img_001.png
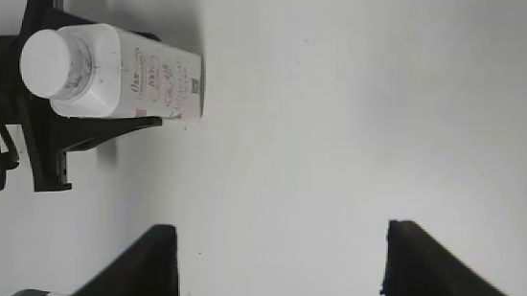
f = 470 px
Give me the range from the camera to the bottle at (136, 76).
around 29.3 cm
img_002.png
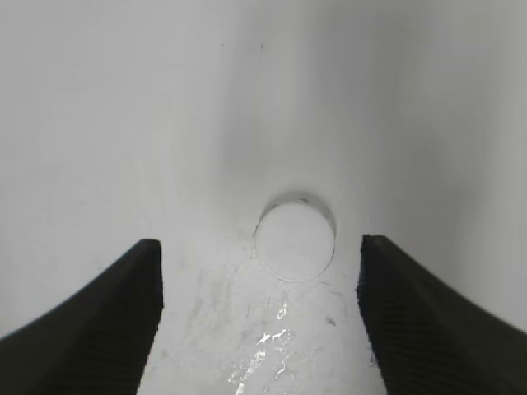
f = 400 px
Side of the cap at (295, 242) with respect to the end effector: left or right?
right
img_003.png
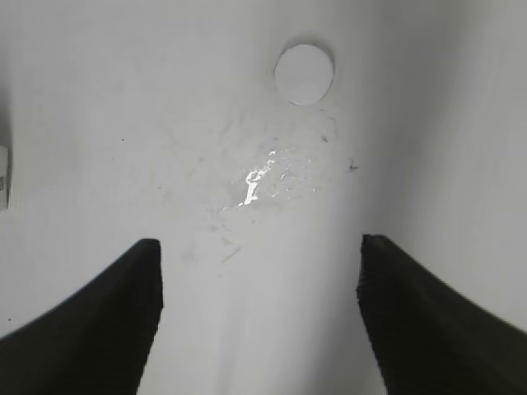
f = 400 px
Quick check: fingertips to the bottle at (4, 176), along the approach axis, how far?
around 19.9 cm
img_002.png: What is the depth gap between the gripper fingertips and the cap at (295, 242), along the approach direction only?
around 7.0 cm
